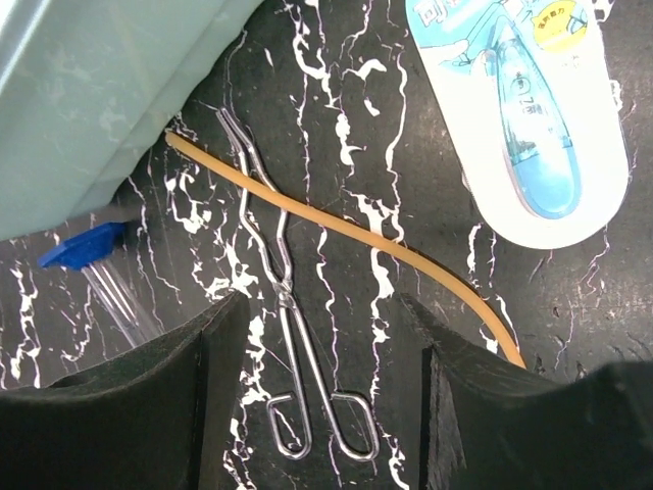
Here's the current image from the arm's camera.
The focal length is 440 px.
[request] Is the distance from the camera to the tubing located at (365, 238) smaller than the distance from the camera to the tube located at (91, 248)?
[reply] yes
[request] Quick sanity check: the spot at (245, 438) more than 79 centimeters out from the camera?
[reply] no
